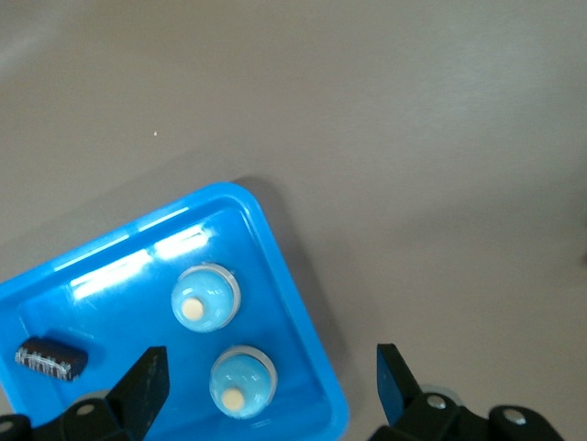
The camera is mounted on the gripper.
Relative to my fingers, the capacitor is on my left.
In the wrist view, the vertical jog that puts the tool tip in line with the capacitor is 0.100 m down.
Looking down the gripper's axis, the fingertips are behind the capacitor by 0.183 m.
